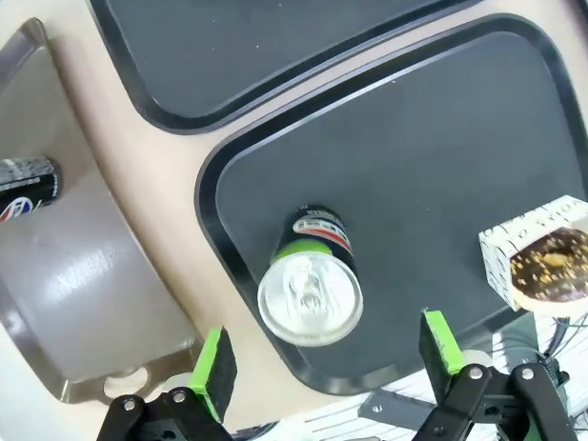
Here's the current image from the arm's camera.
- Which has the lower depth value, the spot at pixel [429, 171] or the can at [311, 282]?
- the can at [311, 282]
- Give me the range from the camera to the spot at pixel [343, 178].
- 26 cm
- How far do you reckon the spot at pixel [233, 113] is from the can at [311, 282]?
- 15 cm
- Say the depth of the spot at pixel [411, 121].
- 25 cm
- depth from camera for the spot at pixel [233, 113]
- 25 cm
